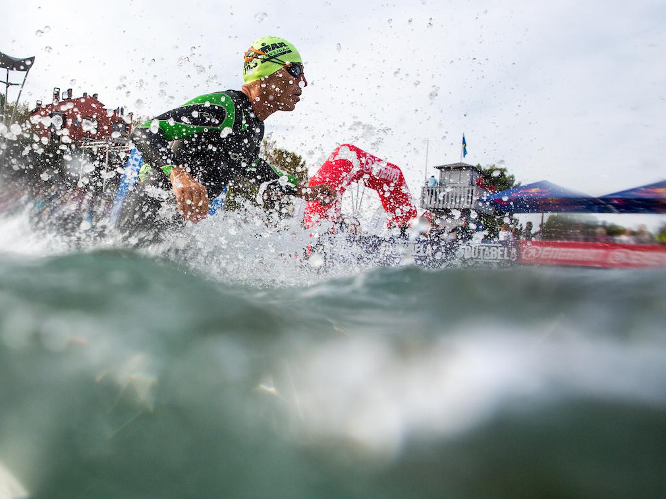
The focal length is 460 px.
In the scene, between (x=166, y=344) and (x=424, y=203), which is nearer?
(x=166, y=344)

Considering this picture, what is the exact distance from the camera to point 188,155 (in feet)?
8.48

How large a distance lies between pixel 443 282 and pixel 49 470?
121 centimetres

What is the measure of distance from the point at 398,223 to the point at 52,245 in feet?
12.6

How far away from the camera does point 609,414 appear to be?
31.4 inches

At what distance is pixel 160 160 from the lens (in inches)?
97.3

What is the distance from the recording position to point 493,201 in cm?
1226

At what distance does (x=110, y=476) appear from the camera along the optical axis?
0.83 m

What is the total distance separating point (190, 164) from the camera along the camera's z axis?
2.66 m

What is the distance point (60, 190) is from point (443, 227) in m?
7.89

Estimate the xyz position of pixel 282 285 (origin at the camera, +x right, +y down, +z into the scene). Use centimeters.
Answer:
(-23, 16, 213)

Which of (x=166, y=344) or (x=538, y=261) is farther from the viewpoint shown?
(x=538, y=261)

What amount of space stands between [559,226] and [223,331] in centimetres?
957

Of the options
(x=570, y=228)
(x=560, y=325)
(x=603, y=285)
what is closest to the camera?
(x=560, y=325)

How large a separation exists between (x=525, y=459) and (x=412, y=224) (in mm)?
4666

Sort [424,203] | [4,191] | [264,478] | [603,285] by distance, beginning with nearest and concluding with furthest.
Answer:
1. [264,478]
2. [603,285]
3. [4,191]
4. [424,203]

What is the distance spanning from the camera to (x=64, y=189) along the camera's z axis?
3.33m

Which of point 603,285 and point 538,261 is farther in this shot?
point 538,261

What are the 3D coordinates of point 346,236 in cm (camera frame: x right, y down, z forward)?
(15, -15, 526)

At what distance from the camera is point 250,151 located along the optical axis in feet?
10.1

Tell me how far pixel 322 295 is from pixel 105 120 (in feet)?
135

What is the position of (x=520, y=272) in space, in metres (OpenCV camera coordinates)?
(0.62, 0.07, 1.52)

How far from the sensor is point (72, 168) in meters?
3.72
